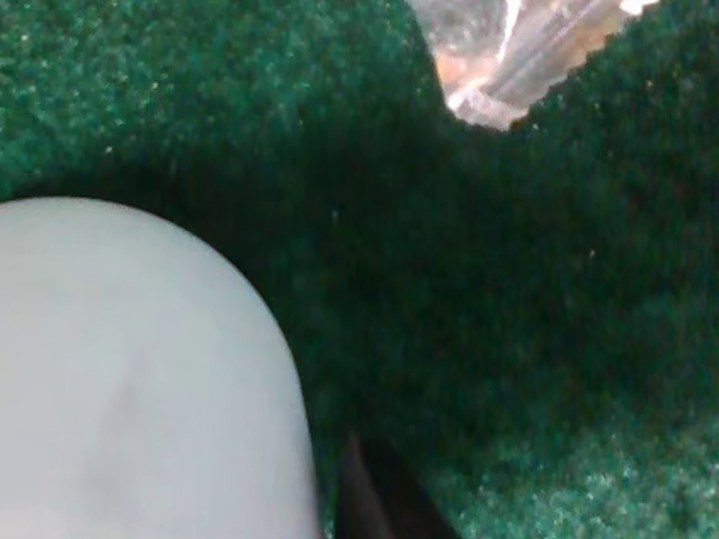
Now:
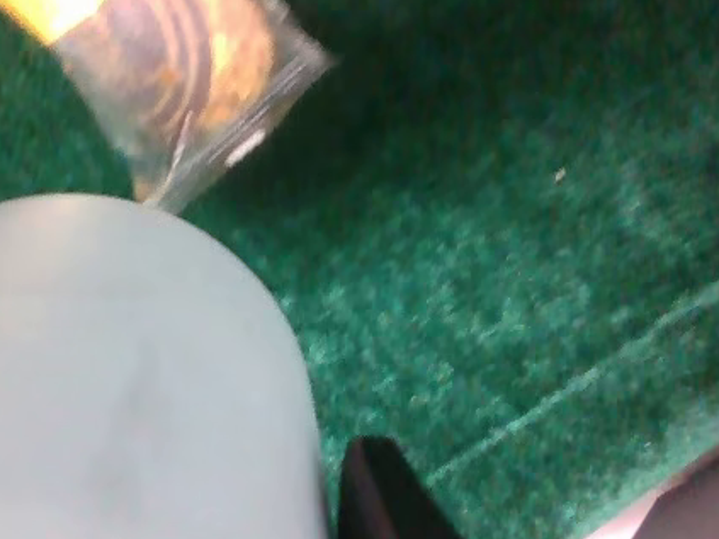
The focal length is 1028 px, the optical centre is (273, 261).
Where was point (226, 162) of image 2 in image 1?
[626, 5]
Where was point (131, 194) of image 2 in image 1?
[412, 114]
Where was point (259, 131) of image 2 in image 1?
out of view
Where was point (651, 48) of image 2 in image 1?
out of view
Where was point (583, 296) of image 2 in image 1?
out of view
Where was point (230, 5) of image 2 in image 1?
out of view
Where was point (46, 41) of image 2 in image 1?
out of view
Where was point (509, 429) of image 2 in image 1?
out of view
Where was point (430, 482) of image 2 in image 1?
on the gripper
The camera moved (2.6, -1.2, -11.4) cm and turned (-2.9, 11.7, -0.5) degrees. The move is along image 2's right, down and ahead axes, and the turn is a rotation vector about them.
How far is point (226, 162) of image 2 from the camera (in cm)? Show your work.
Same point in image 1: (626, 5)
Lens distortion: small
Corrected for the turn = (626, 5) rotated by (2.9, -11.7, 0.5) degrees = (409, -36)
Parallax in y = -36 − 162 = -198 px
Pixels from centre = -36 − 261 = -297 px
Depth = (focal length × move down − pixels from centre × move ahead) ÷ parallax = (1028 × (-1.2) − (-297) × (-11.4)) ÷ (-198) = (-1233.6 − 3385.8) ÷ (-198) = -4619.4 ÷ (-198) = 23.3 cm
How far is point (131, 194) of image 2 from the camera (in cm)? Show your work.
Same point in image 1: (412, 114)
Lens distortion: small
Corrected for the turn = (412, 114) rotated by (2.9, -11.7, 0.5) degrees = (203, 62)
Parallax in y = 62 − 194 = -132 px
Pixels from centre = 62 − 261 = -199 px
Depth = (focal length × move down − pixels from centre × move ahead) ÷ parallax = (1028 × (-1.2) − (-199) × (-11.4)) ÷ (-132) = (-1233.6 − 2268.6) ÷ (-132) = -3502.2 ÷ (-132) = 26.5 cm
